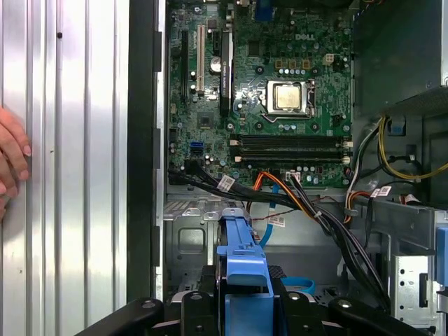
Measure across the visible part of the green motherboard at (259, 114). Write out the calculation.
Actual size ≈ 20.4 cm
Edge pixels: (258, 170), (261, 19)
Size in pixels = √((261 − 258)² + (170 − 19)²) = 151 px
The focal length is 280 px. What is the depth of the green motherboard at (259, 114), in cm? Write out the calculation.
Distance = focal length × actual size ÷ size in pixels = 280 × 20.4 ÷ 151 = 37.8 cm
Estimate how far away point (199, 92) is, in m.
0.362
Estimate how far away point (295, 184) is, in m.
0.337
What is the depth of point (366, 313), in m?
0.102
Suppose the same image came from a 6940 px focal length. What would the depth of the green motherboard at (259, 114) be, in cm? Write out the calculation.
Distance = focal length × actual size ÷ size in pixels = 6940 × 20.4 ÷ 151 = 937.6 cm
